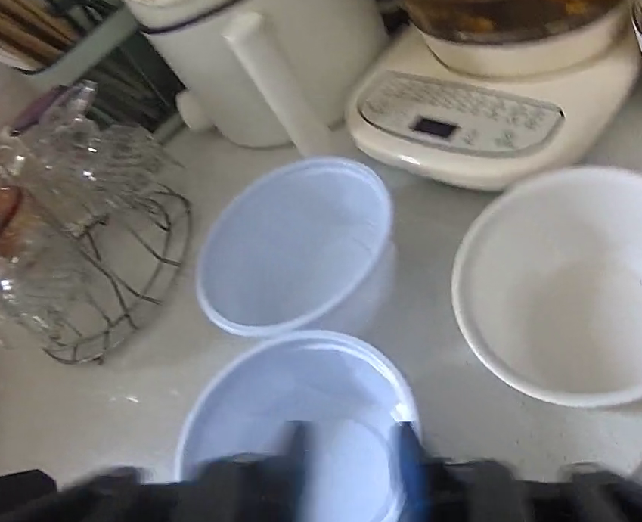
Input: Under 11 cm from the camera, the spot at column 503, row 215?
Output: no
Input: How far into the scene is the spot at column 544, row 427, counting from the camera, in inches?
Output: Roughly 9.1 in from the viewpoint.
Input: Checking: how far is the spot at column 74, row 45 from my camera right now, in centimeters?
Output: The depth is 44.2 cm.
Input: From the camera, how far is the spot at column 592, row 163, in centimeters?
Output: It's about 30.2 cm away.
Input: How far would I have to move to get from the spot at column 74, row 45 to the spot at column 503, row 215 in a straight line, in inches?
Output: That's roughly 15.8 in.
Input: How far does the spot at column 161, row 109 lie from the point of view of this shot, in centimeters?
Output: Roughly 51.6 cm from the viewpoint.
